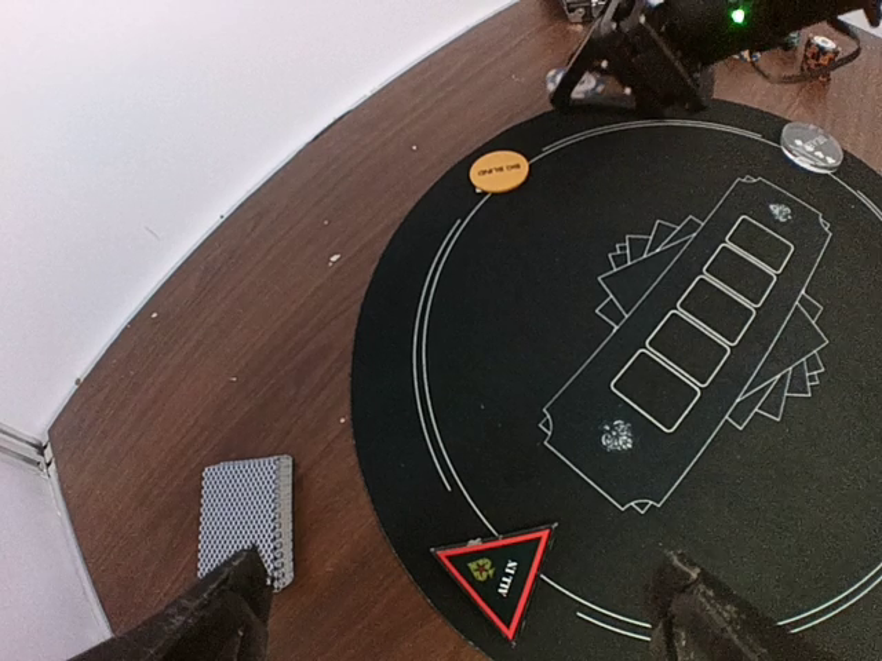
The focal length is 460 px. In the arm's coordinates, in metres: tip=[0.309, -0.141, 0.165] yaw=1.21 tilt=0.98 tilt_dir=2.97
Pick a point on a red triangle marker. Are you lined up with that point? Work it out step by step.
Red triangle marker: at (498, 570)
Going straight down, the gripper lands at: (530, 586)
Offset right in the picture: about -0.016 m
Offset up in the picture: about 0.008 m
Picture right, in the arm's axes = (cos(yaw), sin(yaw)) = (cos(1.21), sin(1.21)) = (0.353, 0.936)
Picture up, in the arm's axes = (-sin(yaw), cos(yaw)) = (-0.936, 0.353)
Move = offset right * picture right + offset up * picture up = -0.016 * (0.353, 0.936) + 0.008 * (-0.936, 0.353) = (-0.013, -0.012) m
New position = tip + move = (0.309, -0.141) + (-0.013, -0.012) = (0.296, -0.153) m
Distance to move = sqrt((-0.013)^2 + (-0.012)^2) = 0.018 m
Lined up (within 0.02 m)? 0.018 < 0.02, so yes
